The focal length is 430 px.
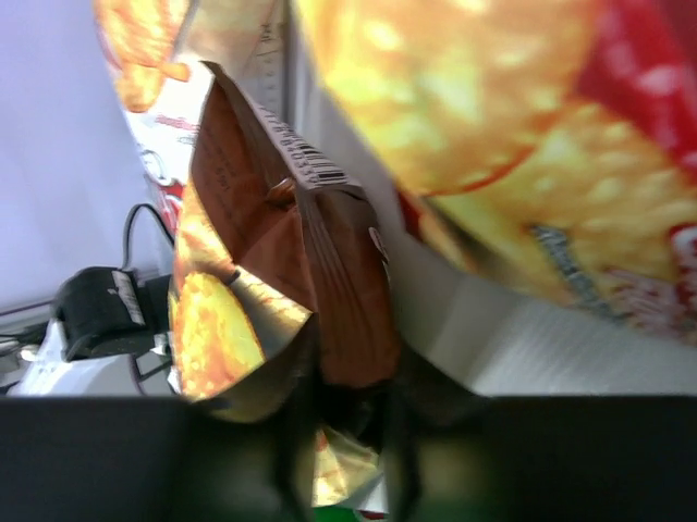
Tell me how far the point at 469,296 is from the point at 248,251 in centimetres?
8.1

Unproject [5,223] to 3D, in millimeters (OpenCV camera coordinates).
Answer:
(-507, -62, 615)

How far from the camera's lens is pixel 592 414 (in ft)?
0.107

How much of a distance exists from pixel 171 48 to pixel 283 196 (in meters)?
0.100

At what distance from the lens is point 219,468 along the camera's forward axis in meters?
0.045

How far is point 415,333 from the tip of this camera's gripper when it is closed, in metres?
0.050

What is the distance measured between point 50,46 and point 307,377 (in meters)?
0.626

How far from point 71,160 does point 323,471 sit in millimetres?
664

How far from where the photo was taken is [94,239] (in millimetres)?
713

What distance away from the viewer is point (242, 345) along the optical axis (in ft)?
0.485

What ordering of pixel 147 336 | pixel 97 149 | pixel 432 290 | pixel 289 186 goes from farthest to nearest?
pixel 97 149 → pixel 147 336 → pixel 432 290 → pixel 289 186

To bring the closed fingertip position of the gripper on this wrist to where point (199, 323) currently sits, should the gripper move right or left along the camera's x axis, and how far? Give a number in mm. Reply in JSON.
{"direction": "left", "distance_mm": 56}

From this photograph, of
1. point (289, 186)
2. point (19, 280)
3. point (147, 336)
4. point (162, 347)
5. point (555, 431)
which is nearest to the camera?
point (555, 431)

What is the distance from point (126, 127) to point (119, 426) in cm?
70.6

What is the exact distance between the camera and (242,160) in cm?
16.3

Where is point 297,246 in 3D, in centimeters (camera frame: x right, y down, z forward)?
(-1.8, -0.6, 14.1)

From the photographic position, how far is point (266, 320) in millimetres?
142

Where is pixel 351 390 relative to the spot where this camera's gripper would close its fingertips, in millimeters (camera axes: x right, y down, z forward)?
(1, 15, -33)

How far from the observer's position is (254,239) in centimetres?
15.2

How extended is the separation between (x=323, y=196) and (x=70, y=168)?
2.074 ft

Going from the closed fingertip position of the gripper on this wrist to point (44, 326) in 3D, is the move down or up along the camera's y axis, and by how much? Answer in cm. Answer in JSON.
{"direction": "down", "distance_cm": 8.3}

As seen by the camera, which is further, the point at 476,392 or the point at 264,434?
the point at 476,392

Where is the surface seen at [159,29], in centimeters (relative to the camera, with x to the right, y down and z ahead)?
(-8.5, -10.4, 18.6)

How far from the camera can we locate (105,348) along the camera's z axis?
0.412m

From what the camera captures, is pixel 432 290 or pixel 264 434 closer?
pixel 264 434

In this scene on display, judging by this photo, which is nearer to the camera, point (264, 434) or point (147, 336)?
point (264, 434)

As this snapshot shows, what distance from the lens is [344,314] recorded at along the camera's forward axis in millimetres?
126
